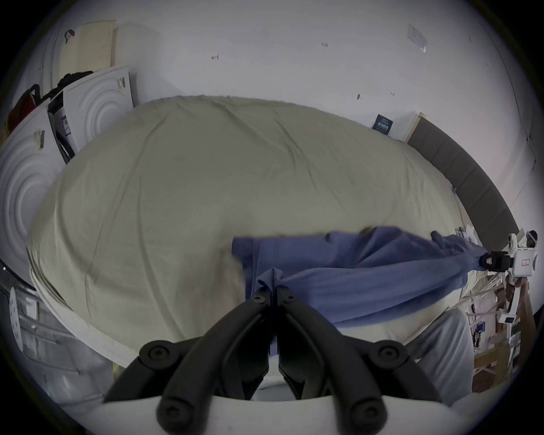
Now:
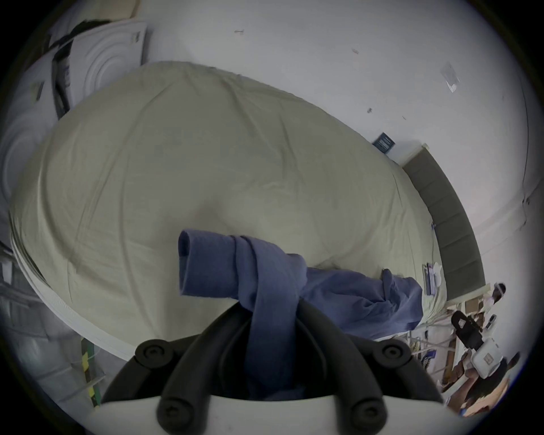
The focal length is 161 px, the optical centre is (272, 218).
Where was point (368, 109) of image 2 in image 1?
[357, 96]
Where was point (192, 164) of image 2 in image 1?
[204, 169]
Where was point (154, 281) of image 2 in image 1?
[177, 280]
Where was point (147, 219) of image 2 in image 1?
[166, 222]
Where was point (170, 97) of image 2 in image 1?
[170, 124]
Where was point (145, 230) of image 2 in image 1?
[165, 232]
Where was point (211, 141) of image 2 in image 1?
[218, 149]
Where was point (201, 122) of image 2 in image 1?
[205, 137]
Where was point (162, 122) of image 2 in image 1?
[168, 143]
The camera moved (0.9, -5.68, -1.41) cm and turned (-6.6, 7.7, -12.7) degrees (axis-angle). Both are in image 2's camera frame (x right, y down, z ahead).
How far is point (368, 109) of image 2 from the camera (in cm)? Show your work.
Match in image 1: (357, 96)
Lens distortion: too large to triangulate
Depth by eye ≈ 82.4 cm
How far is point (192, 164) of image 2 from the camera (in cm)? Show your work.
Match in image 1: (204, 169)
Lens distortion: too large to triangulate
Depth by eye ≈ 27.8 cm
